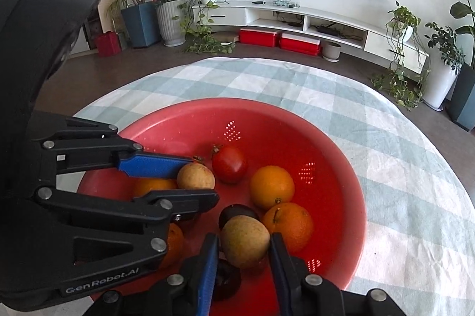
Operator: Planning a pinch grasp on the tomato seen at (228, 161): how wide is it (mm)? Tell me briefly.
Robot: Best guess: 31 millimetres.
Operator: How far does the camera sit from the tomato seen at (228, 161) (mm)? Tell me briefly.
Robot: Estimated at 184 millimetres.
